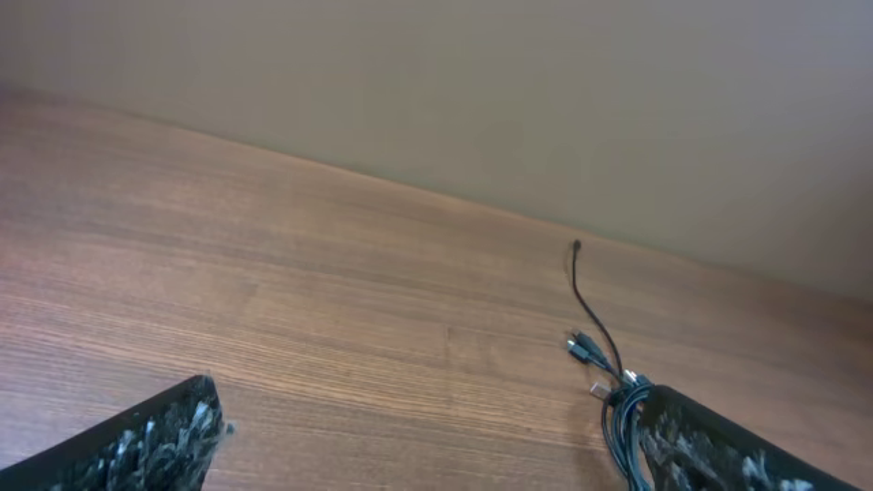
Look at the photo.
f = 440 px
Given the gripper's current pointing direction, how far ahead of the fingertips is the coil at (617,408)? 18.2 cm
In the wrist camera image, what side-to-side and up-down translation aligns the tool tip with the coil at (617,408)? Right by 14.0 cm, down by 19.1 cm
